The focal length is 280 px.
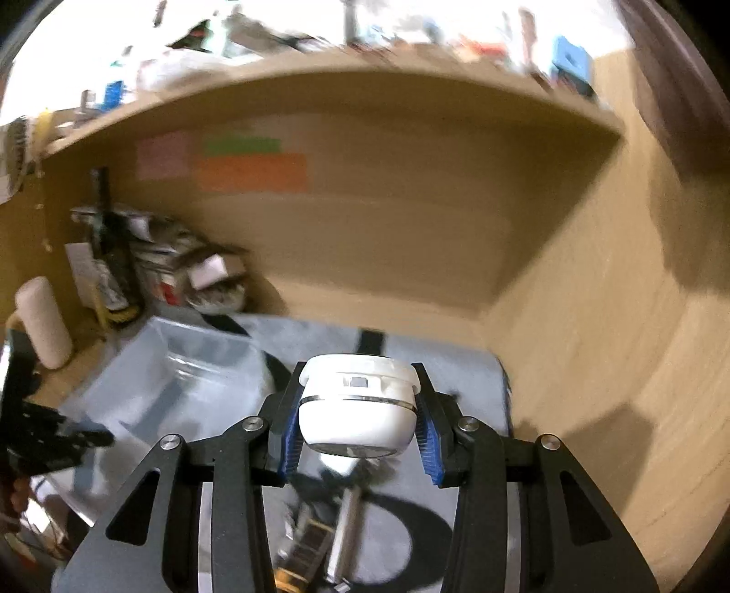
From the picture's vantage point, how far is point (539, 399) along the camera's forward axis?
0.797 feet

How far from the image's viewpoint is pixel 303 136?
0.359m

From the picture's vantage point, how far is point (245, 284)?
463 mm

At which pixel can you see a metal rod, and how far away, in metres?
(347, 534), 0.183 metres

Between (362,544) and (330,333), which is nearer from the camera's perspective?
(362,544)

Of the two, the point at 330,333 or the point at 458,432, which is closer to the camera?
the point at 458,432

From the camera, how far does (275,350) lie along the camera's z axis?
1.270ft

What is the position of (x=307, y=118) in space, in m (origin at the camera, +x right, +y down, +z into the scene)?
(-0.074, -0.272, 0.345)

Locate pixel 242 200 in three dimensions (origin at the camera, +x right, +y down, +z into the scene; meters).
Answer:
(-0.193, -0.172, 0.419)

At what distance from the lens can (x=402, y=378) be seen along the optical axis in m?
0.095

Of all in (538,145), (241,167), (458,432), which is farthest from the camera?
(241,167)

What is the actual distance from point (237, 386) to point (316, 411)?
0.917ft

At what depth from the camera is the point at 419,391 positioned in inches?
3.79

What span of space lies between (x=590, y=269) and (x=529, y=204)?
166 millimetres

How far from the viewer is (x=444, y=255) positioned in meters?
0.418

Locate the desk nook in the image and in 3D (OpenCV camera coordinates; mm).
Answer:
[411, 219], at (79, -125, 401)

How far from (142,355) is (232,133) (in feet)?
1.174

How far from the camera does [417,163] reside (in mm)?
359

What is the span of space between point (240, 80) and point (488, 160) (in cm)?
33.3
